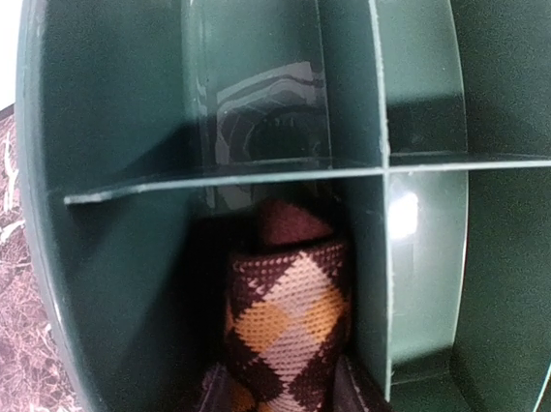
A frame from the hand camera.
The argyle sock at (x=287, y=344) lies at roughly 75 mm from the camera.
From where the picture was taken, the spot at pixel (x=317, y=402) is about 77 mm away.
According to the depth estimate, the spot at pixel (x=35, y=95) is 41 mm from the camera.
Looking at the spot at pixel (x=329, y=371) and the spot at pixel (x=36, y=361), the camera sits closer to the spot at pixel (x=329, y=371).
